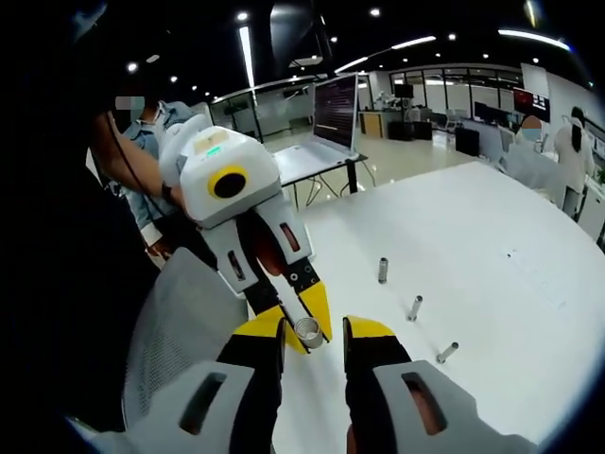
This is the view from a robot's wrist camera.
<question>Depth estimate for the surface at <360, 306>, please. I need it in cm.</question>
<answer>31.8cm</answer>
<question>Is the gap between the camera and the surface at <275, 98> smaller than 1000cm? Answer yes or no.</question>
<answer>yes</answer>
<question>Report the point-to-point distance between the surface at <360, 306> and the surface at <386, 142>. I need it in cm.</question>
<answer>473.0cm</answer>
<question>Can you tell how far the surface at <386, 142> is from the camera (cm)?</question>
<answer>413.7cm</answer>
<question>What's the distance between the surface at <404, 333> and the surface at <275, 98> (cm)?</question>
<answer>648.1cm</answer>
<question>Report the depth value at the surface at <314, 123>. I need it in cm.</question>
<answer>73.0cm</answer>
